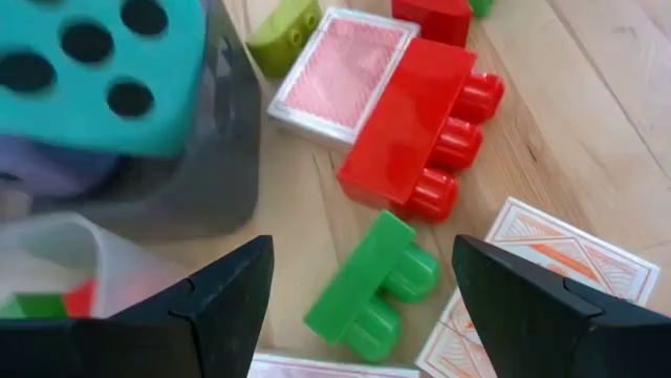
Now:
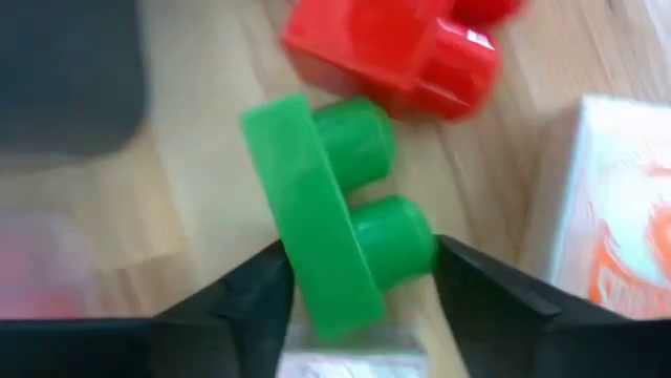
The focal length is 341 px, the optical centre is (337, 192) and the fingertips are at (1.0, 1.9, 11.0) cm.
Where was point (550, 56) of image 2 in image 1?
[500, 186]
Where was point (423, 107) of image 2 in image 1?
[415, 213]
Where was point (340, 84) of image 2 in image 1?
[370, 200]
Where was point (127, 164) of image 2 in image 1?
[238, 239]
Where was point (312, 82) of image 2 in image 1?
[354, 199]
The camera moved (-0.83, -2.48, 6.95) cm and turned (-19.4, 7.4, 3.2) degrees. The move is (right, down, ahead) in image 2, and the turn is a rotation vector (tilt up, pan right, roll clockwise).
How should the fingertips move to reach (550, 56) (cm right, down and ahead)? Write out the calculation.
Match in image 1: (500, 186)
Lens distortion: small
Without the rotation = (500, 186) rotated by (19.4, -7.4, -3.2) degrees = (454, 60)
Parallax in x = 454 - 550 = -96 px
Pixels from centre = 454 - 337 = 117 px
Depth = (focal length * move right - pixels from centre * move ahead) / parallax = (341 * (-0.83) - 117 * 6.95) / (-96) = (-283.03 - 813.15) / (-96) = -1096.18 / (-96) = 11.4 cm
Right of the camera: about 7.2 cm
Down from the camera: about -4.7 cm
Offset = (right, down, depth) - fingertips = (7.2, -4.7, 11.4) - (1.0, 1.9, 11.0) = (6.2, -6.6, 0.4) cm
If I closed now, would that point be between the fingertips? no
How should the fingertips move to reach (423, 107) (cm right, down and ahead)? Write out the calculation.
Match in image 1: (415, 213)
Lens distortion: small
Without the rotation = (415, 213) rotated by (19.4, -7.4, -3.2) degrees = (369, 92)
Parallax in x = 369 - 423 = -54 px
Pixels from centre = 369 - 337 = 32 px
Depth = (focal length * move right - pixels from centre * move ahead) / parallax = (341 * (-0.83) - 32 * 6.95) / (-54) = (-283.03 - 222.4) / (-54) = -505.43 / (-54) = 9.4 cm
Right of the camera = (x - centre x) * depth / focal length = (423 - 337) * 9.4 / 341 = 2.4 cm
Down from the camera = (y - centre y) * depth / focal length = (107 - 192) * 9.4 / 341 = -2.3 cm
Offset = (right, down, depth) - fingertips = (2.4, -2.3, 9.4) - (1.0, 1.9, 11.0) = (1.4, -4.2, -1.6) cm
If I closed now, would that point be between the fingertips? no
